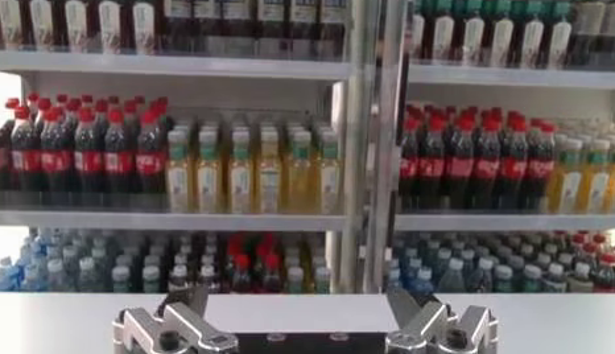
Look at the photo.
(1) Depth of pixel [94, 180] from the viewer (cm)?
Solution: Approximately 98.5 cm.
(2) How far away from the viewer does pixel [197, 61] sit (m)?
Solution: Roughly 0.956 m.
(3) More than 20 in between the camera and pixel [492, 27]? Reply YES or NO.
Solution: YES
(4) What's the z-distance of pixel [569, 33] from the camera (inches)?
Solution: About 44.2 in from the camera.
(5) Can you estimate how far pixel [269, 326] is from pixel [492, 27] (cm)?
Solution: It comes to 94.7 cm.
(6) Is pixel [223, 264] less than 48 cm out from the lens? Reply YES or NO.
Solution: NO
